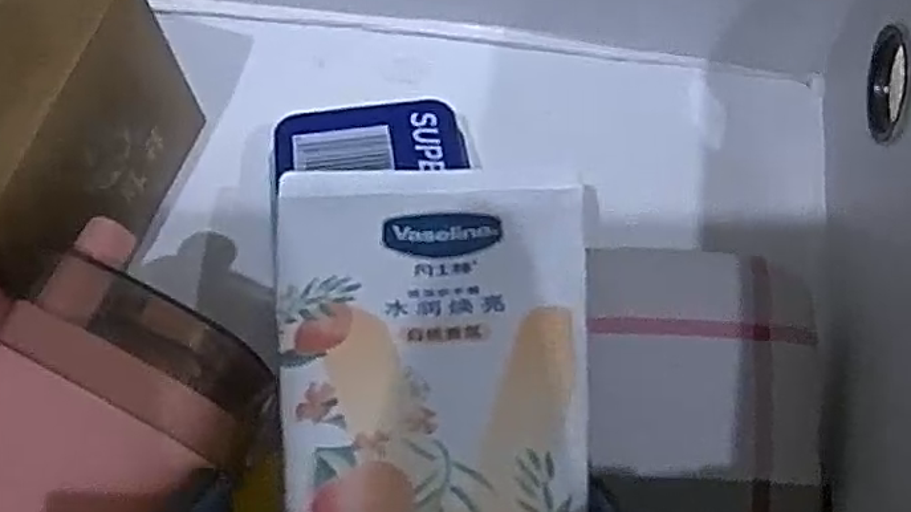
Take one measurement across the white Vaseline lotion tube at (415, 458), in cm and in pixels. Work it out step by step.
Actual size ≈ 4.0 cm
Endpoints: (285, 461), (587, 456)
Size in the image = sqrt((587 - 285)^2 + (461 - 456)^2) = 302 px
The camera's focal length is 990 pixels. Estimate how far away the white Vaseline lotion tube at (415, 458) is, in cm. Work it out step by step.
Distance = focal length * actual size / size in the image = 990 * 4.0 / 302 = 13.1 cm
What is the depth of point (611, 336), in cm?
17.8
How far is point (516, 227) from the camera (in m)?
0.138
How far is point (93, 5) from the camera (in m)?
0.174
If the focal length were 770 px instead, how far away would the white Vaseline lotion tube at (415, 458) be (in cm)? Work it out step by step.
Distance = focal length * actual size / size in the image = 770 * 4.0 / 302 = 10.2 cm
